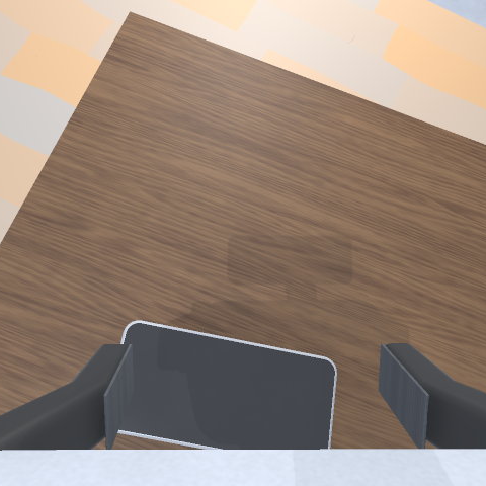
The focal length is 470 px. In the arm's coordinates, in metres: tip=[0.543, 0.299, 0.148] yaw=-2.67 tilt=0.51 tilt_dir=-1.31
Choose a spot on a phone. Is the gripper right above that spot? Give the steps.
Phone: pixel (226, 392)
Going straight down, the gripper lands at: (204, 385)
Offset right in the image ≈ 0.013 m
Offset up in the image ≈ -0.005 m
Image right, in the arm's axes = (cos(yaw), sin(yaw)) = (cos(-2.67), sin(-2.67)) = (-0.891, -0.454)
Image up, in the arm's axes = (-sin(yaw), cos(yaw)) = (0.454, -0.891)
Move = offset right × image right + offset up × image up = 0.013 × (-0.891, -0.454) + (-0.005) × (0.454, -0.891) = (-0.014, -0.001) m
New position = tip + move = (0.543, 0.299) + (-0.014, -0.001) = (0.529, 0.298) m
Length of the move = √((-0.014)² + (-0.001)²) = 0.014 m
Lined up (within 0.02 m)? 0.014 < 0.02, so yes
